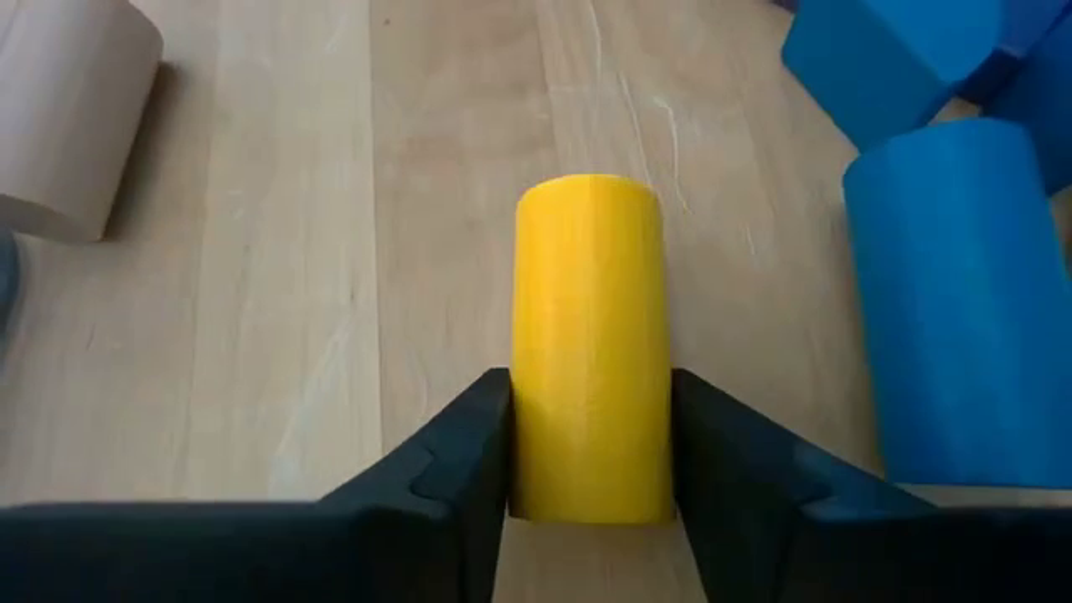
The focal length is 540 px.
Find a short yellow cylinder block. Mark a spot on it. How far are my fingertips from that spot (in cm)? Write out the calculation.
Where the fingertips would meet: at (590, 401), depth ≈ 11.0 cm
Short yellow cylinder block: at (585, 342), depth ≈ 9.1 cm
Forward = object depth − fingertip depth = 9.1 − 11.0 = -1.9 cm
Right of the fingertips ≈ -0.3 cm
Down from the fingertips ≈ -1.3 cm
Distance = √(forward² + right² + down²) = √((-1.9)² + (-0.3)² + (-1.3)²) = 2.3 cm
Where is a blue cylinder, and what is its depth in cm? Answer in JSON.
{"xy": [955, 302], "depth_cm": 8.7}
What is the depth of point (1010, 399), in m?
0.08
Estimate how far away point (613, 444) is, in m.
0.09
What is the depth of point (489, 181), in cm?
13.4
